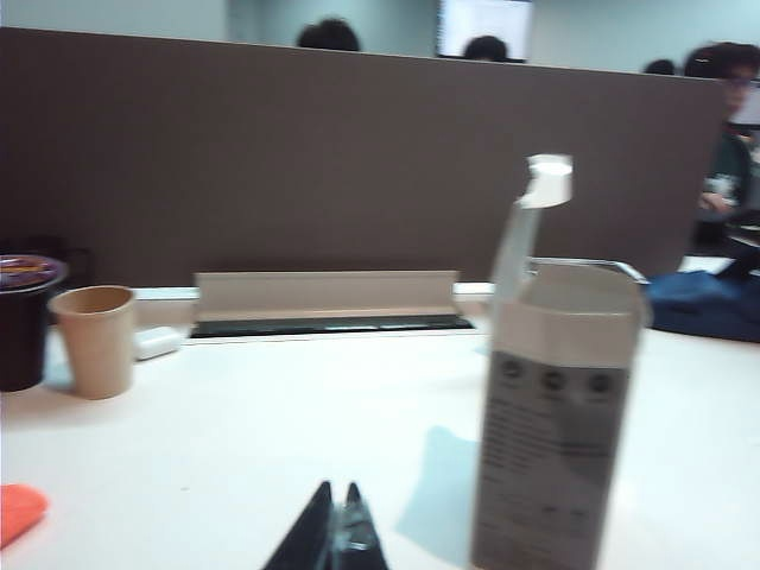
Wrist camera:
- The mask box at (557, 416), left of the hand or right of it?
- Right
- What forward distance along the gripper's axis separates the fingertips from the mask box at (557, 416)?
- 160 mm
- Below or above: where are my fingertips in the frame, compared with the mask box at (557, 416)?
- Below
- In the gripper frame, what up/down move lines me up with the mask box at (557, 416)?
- Down by 126 mm
